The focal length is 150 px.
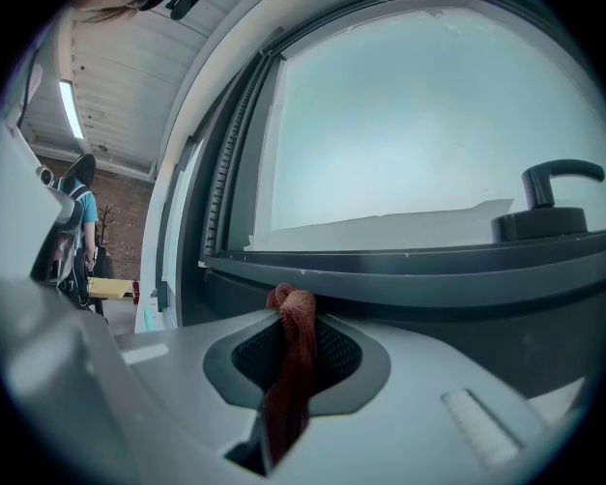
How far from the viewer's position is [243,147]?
25.3 centimetres

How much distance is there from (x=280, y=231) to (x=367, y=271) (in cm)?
16.7

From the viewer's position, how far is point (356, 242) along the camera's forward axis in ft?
0.515

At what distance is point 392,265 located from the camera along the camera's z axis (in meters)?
0.080

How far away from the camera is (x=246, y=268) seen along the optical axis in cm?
13.5

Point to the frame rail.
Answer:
(409, 272)

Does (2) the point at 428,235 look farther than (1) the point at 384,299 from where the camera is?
Yes

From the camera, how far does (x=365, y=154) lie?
0.157 metres

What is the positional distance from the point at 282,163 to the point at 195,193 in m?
0.171

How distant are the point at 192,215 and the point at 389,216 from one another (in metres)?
0.299

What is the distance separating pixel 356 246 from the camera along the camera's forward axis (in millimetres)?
157

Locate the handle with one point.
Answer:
[549,203]

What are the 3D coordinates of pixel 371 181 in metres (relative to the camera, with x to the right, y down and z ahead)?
(0.079, -0.070, 0.152)

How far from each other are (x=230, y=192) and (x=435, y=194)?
0.975ft

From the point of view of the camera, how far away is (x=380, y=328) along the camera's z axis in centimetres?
6.7

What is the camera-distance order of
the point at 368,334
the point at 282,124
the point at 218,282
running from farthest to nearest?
the point at 282,124, the point at 218,282, the point at 368,334

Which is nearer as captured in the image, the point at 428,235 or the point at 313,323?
the point at 313,323

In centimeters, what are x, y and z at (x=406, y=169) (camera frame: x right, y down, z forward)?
(11.2, -7.8, 12.8)

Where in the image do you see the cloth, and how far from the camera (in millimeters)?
[295, 354], 84 millimeters

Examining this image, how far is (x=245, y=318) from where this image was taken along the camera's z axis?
79 mm
